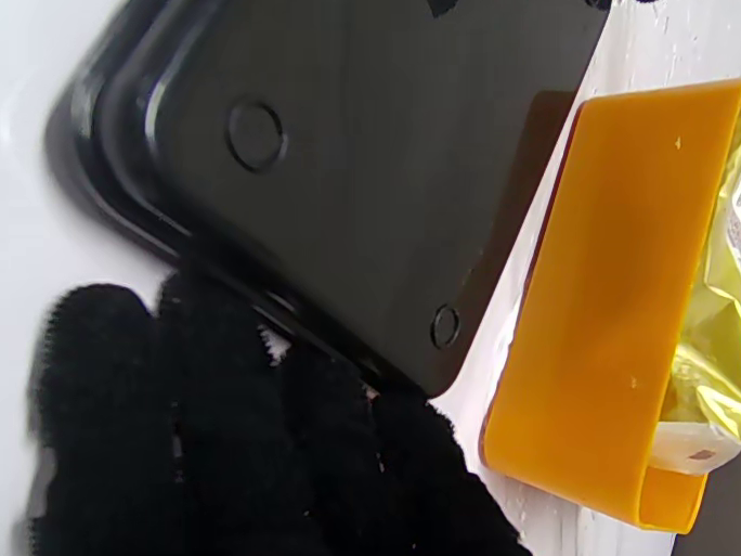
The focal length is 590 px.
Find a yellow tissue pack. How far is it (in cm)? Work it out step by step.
Location: (624, 403)
Opposite edges: (593, 508), (719, 83)
Size in pixels = √((719 − 593)² + (508 − 83)²) = 443 px
Physical size ≈ 15.4 cm
Depth = focal length × physical size ÷ size in pixels = 590 × 15.4 ÷ 443 = 20.5 cm
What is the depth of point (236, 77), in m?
0.099
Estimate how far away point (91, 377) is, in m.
0.093
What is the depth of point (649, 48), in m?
0.289
